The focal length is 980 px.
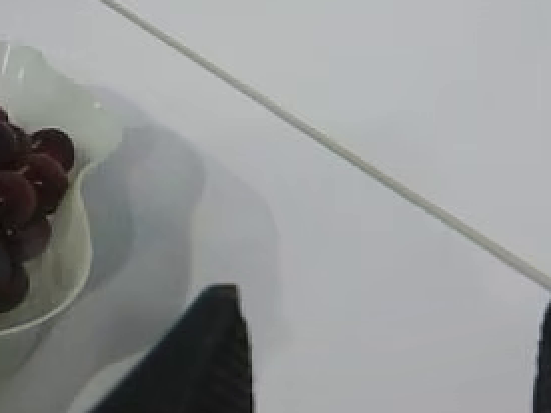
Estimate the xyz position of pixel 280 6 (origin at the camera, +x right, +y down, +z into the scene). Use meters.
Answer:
(0.002, -0.100, 0.486)

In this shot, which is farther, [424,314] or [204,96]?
[204,96]

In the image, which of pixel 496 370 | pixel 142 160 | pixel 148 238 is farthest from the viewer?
pixel 142 160

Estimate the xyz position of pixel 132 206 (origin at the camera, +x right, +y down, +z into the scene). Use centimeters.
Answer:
(-5.7, -0.1, 40.5)

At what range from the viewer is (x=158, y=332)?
1.167 feet

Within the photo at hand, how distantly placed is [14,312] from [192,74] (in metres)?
0.165

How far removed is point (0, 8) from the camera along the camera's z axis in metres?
0.546

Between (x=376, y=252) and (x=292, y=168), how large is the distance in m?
0.062

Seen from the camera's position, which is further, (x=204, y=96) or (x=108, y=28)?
(x=108, y=28)

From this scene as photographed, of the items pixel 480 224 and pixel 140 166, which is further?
pixel 140 166

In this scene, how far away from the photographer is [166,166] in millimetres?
419

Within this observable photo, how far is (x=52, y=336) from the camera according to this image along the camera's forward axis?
36.7 centimetres

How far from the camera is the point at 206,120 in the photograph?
0.435 m

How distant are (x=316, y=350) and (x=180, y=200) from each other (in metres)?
0.100

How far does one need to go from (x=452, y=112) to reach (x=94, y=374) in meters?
0.170

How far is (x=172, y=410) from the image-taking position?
3.61 inches

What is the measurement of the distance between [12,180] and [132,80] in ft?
0.554

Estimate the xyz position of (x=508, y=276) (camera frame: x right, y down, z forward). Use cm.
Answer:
(7.9, 2.4, 33.3)

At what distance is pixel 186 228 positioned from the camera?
1.278 feet

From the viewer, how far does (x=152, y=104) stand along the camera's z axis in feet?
1.483

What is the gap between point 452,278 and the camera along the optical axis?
33.8 centimetres

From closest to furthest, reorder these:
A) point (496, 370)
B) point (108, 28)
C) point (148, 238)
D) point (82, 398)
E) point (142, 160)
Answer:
point (496, 370) → point (82, 398) → point (148, 238) → point (142, 160) → point (108, 28)

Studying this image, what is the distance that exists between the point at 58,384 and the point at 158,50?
188 millimetres
